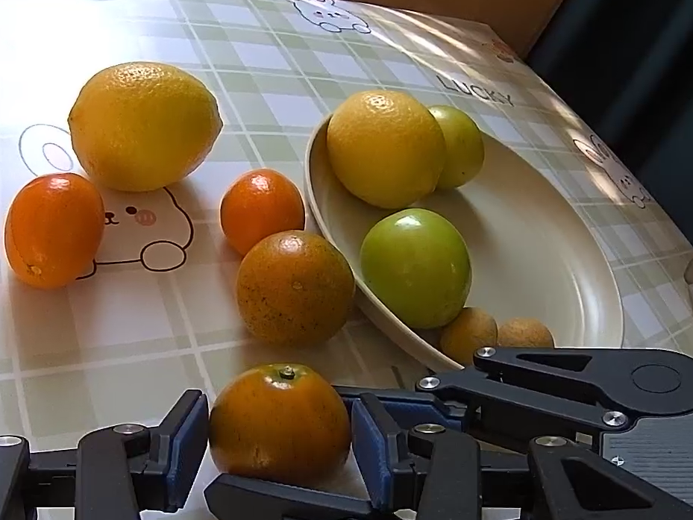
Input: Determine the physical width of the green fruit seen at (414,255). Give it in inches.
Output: The real width of the green fruit seen at (414,255) is roughly 1.9 in.
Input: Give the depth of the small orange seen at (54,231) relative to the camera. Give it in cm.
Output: Along the camera's viewing axis, the small orange seen at (54,231) is 17.2 cm out.
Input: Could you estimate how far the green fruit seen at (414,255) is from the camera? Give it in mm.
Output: Relative to the camera, the green fruit seen at (414,255) sits at a depth of 209 mm.
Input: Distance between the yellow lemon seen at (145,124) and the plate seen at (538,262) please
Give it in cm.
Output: The distance of the yellow lemon seen at (145,124) from the plate seen at (538,262) is about 23.0 cm.
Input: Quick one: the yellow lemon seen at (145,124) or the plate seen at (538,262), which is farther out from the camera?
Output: Between the plate seen at (538,262) and the yellow lemon seen at (145,124), the more distant from the lens is the plate.
